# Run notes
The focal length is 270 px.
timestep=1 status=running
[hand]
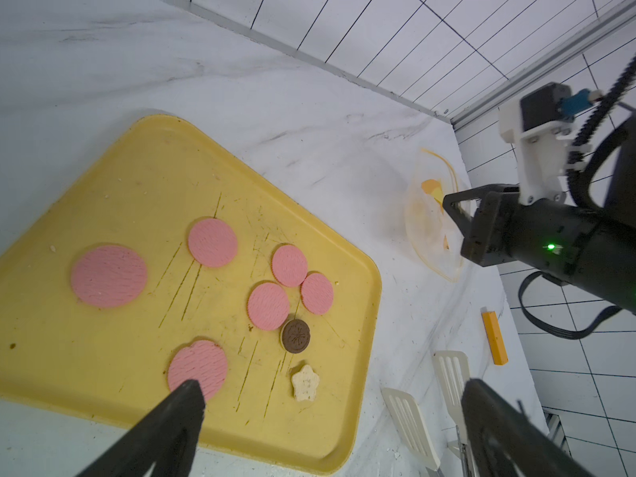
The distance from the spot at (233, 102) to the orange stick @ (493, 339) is 59.3 centimetres.
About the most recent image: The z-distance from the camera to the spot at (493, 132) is 67.5 centimetres.
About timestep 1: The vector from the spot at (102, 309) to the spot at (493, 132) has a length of 82.7 centimetres.
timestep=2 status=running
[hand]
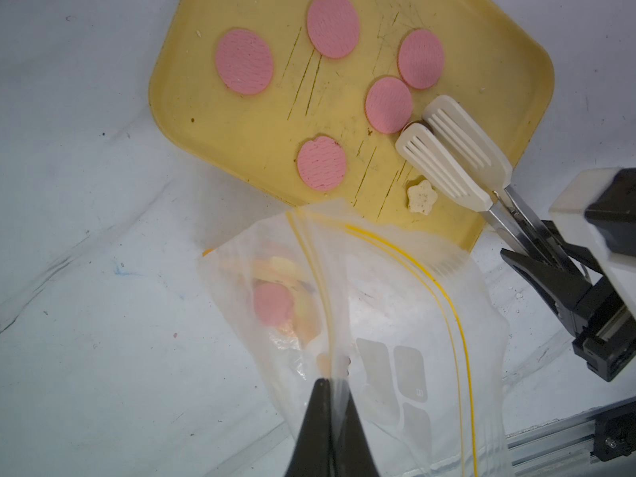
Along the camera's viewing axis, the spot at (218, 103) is 20.6 centimetres out.
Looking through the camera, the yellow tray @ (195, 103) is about 20.3 centimetres away.
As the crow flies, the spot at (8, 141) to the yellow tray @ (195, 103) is 13.0 centimetres.
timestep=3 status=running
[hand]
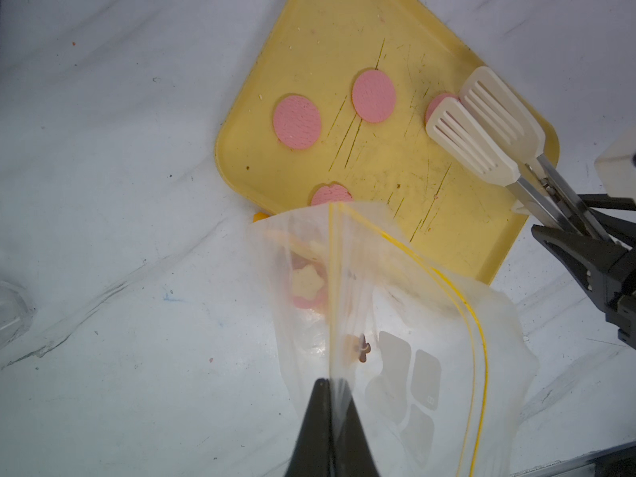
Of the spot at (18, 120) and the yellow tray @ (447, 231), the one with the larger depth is the yellow tray @ (447, 231).
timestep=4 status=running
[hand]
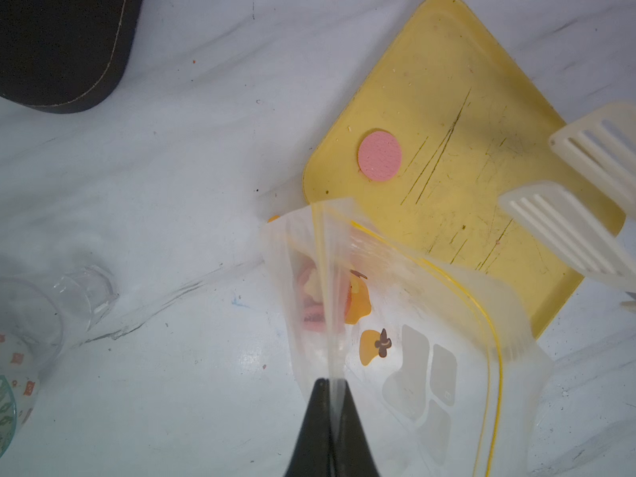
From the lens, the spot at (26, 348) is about 22.8 centimetres away.
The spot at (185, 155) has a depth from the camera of 23.7 centimetres.
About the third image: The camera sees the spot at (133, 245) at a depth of 23.1 centimetres.
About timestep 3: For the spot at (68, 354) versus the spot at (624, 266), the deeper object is the spot at (68, 354).
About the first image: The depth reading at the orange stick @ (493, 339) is 52.3 centimetres.
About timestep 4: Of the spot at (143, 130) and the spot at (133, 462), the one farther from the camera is the spot at (133, 462).
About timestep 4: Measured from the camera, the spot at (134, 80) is 22.5 centimetres away.
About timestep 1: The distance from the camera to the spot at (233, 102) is 30.7 centimetres.
